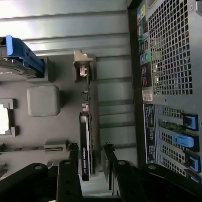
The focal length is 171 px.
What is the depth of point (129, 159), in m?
0.305
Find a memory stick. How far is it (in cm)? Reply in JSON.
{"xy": [21, 148], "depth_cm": 29.4}
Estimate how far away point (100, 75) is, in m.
0.301
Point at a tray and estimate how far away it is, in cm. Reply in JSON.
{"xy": [30, 135], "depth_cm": 29.8}
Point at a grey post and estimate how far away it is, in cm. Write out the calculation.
Position in the image: (43, 101)
Edges: (27, 101), (59, 99)
Span in the image = √((59 − 27)² + (101 − 99)²) = 32 px
Physical span ≈ 2.9 cm
Distance = focal length × physical span / span in the image = 171 × 2.9 / 32 = 15.5 cm
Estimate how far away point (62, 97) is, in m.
0.297
